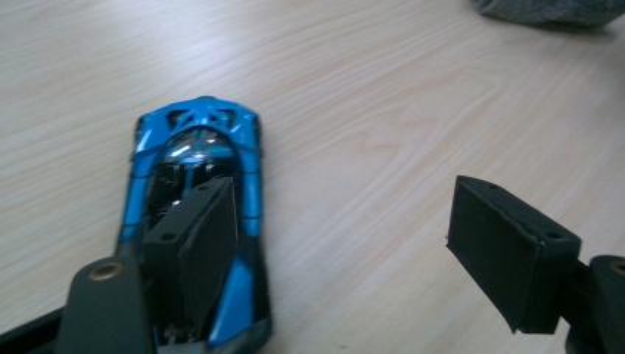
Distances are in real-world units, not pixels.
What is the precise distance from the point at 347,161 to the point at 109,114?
0.154 metres

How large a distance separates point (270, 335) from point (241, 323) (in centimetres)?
1.4

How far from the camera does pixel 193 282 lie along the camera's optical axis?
0.066 metres

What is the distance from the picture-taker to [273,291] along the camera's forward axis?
15.8 cm

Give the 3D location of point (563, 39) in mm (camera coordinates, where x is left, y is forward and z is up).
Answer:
(-247, 312, 136)

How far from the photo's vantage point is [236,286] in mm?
129

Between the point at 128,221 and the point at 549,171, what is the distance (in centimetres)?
25.7

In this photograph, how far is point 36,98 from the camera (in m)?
0.201

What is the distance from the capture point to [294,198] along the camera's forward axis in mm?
186

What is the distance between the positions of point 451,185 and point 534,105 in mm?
119

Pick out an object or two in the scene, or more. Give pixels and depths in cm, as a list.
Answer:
- blue toy car [193, 139]: 16.7 cm

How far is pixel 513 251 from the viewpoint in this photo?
0.220ft

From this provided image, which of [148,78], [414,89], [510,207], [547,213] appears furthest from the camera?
[414,89]

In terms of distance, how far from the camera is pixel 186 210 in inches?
2.95

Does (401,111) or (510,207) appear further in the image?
(401,111)

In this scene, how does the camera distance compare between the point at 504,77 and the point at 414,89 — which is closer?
the point at 414,89

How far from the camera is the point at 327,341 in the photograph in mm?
149

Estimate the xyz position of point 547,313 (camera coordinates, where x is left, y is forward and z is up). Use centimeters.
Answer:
(-4.7, 6.3, -2.7)
